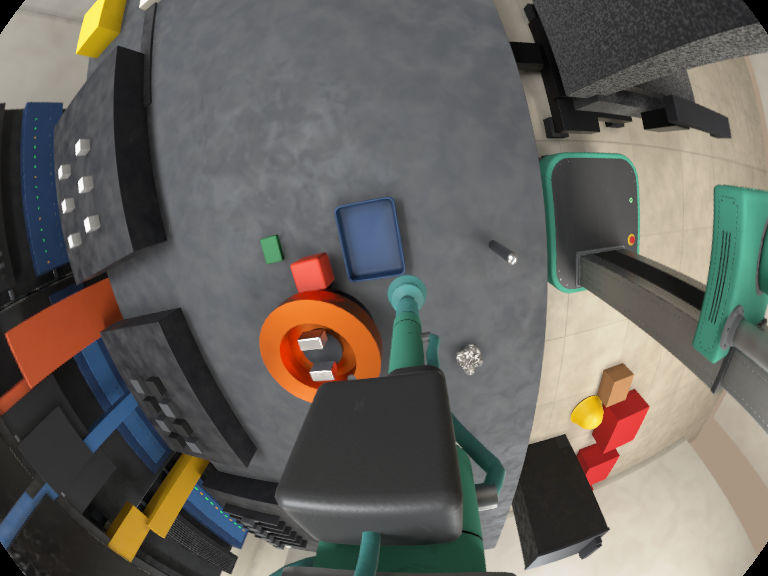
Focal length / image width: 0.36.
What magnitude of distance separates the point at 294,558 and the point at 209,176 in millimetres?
2669

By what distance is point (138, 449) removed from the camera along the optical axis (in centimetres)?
65.1

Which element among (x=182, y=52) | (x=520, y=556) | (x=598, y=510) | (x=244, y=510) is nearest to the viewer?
(x=182, y=52)

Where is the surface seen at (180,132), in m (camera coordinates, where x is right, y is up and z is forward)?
(-0.398, 0.304, 0.379)

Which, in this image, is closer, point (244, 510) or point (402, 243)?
point (402, 243)

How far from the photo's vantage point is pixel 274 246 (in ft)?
1.425

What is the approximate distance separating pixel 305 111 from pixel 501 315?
0.475 m

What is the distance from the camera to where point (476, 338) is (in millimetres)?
476

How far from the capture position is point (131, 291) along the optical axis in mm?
516

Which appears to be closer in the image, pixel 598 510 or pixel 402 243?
pixel 402 243

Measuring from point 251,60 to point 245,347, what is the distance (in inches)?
22.18

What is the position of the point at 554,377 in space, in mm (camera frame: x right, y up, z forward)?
(1006, -528, 1366)

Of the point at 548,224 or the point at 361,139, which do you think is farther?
the point at 548,224

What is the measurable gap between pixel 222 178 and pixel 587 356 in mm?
1844

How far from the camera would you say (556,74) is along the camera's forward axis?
2.313 ft

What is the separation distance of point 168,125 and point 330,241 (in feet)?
1.439

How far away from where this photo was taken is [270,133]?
380mm

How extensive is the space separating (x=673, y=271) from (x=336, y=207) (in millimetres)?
1011

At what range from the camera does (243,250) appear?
17.86 inches

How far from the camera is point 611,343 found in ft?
4.150

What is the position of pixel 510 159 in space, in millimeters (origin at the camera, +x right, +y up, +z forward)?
(196, 199, 368)

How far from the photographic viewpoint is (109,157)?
0.993 ft

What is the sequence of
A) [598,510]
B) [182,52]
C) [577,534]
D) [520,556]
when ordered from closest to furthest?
1. [182,52]
2. [577,534]
3. [598,510]
4. [520,556]
